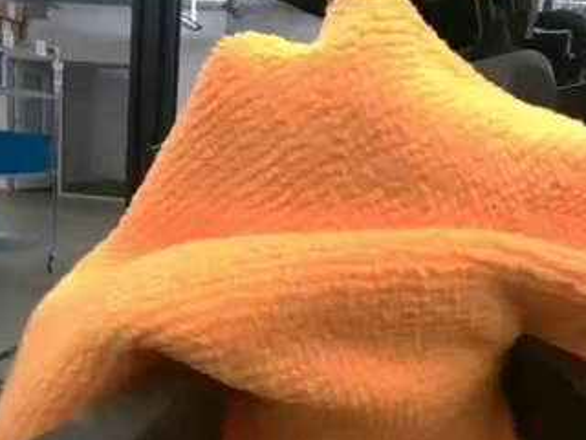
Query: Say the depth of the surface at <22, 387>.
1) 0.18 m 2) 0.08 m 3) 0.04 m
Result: 2)
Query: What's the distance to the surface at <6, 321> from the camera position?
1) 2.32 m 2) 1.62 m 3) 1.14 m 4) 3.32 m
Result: 4)
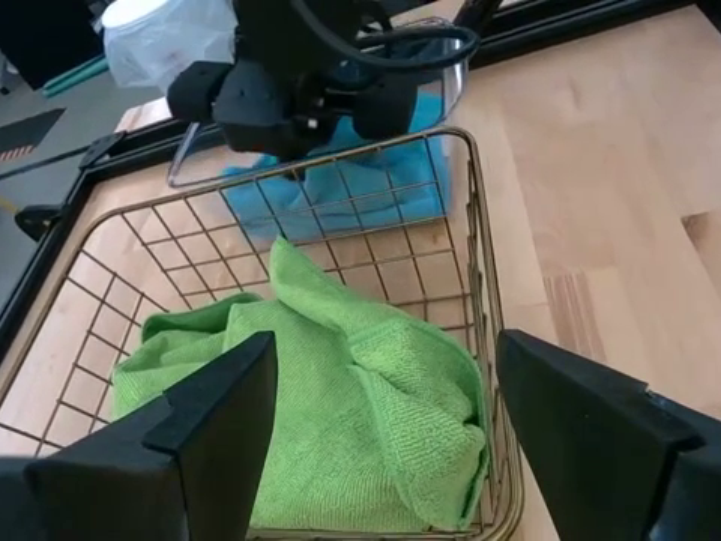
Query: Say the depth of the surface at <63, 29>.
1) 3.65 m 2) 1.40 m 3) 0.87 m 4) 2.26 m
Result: 1)
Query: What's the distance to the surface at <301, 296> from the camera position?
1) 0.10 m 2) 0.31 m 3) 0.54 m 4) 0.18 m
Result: 2)
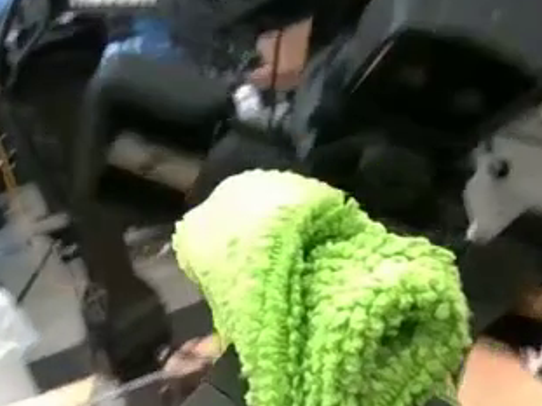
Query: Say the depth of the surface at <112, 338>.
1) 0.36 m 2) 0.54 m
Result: 2)
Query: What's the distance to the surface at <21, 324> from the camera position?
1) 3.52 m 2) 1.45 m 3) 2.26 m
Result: 3)
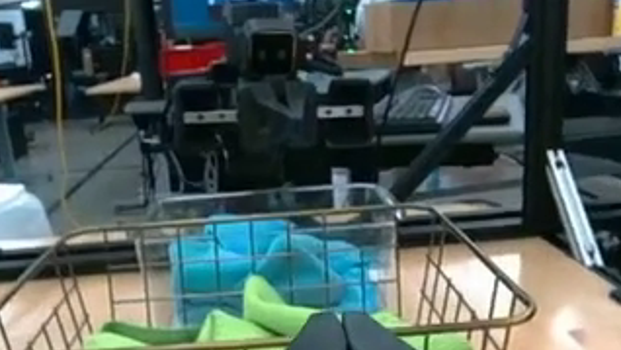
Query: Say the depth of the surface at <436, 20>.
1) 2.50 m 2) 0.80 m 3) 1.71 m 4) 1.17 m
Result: 1)
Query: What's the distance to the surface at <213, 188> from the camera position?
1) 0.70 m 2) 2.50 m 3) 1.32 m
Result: 1)
